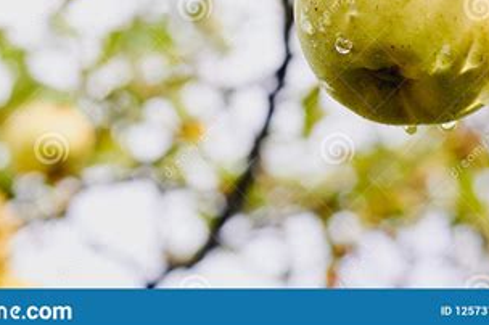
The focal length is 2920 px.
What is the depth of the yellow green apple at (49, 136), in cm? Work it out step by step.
Edges: (2, 136), (96, 136)
Physical size ≈ 3.5 cm
Size in the image = 96 − 2 = 94 px
Depth = focal length × physical size ÷ size in the image = 2920 × 3.5 ÷ 94 = 108.7 cm
